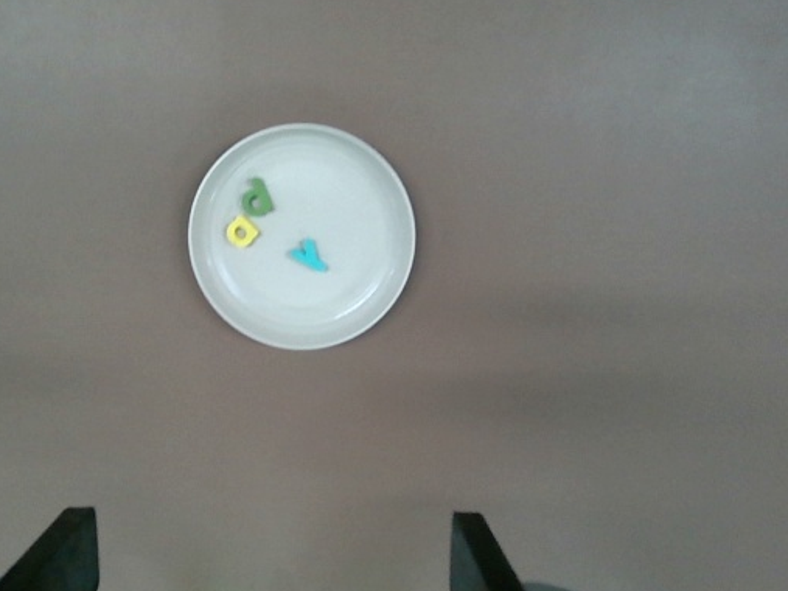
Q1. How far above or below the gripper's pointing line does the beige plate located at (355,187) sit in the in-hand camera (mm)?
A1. It's 121 millimetres up.

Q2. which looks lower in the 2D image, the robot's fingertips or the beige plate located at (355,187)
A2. In the 2D image, the robot's fingertips appear lower than the beige plate located at (355,187).

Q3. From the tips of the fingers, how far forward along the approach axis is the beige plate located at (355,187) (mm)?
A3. 384 millimetres or so.

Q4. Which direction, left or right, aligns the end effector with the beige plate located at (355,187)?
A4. Pretty sure it's right.

